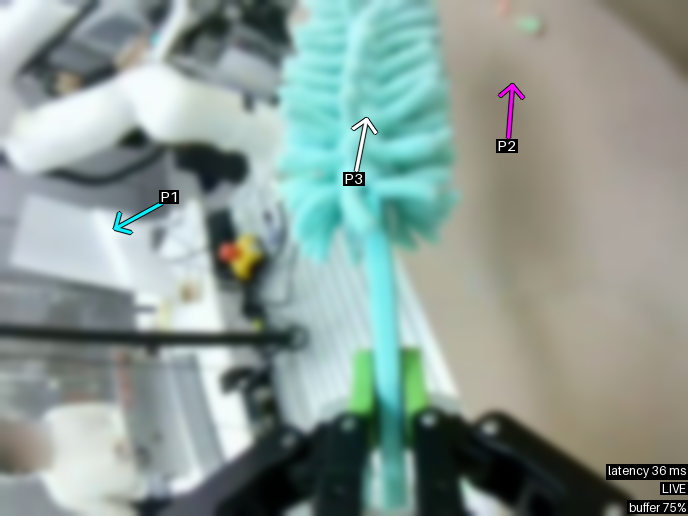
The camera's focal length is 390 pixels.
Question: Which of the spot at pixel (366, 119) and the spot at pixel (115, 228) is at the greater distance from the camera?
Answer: The spot at pixel (115, 228).

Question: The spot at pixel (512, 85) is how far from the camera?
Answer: Approximately 37.7 cm.

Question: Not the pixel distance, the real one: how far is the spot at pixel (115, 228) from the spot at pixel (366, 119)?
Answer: Approximately 95.5 cm.

